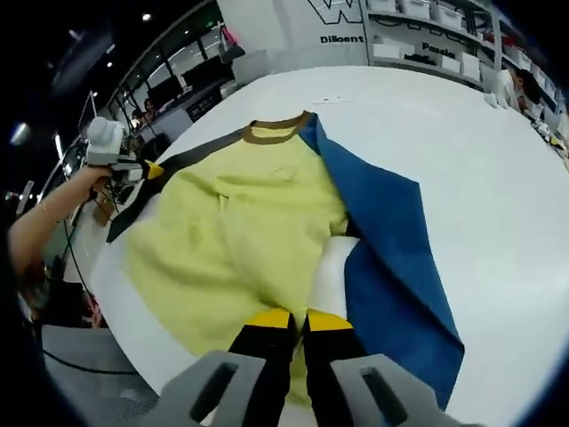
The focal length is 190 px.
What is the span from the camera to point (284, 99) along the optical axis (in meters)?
0.43

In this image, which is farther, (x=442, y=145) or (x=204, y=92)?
(x=204, y=92)

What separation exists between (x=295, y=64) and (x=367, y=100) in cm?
77.4

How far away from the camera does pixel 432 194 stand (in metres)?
0.16

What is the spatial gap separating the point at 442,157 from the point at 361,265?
0.20m

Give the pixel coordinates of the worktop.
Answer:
[480,151]

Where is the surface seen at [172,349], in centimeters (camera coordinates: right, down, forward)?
(-12.7, 13.1, 12.9)

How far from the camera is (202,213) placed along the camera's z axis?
19.1 centimetres

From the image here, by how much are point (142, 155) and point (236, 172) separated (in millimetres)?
2462

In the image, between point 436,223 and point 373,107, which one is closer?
point 436,223

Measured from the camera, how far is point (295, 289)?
4.67 inches

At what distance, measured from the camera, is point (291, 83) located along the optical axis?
0.55 meters

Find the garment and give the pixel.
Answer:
(240, 240)

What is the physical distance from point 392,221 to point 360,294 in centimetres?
6.2

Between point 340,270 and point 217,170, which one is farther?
point 217,170

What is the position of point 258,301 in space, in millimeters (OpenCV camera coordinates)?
(-28, 59, 132)

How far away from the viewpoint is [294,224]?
0.16 m

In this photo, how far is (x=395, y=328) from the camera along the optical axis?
107 millimetres

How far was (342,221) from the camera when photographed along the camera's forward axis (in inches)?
6.65
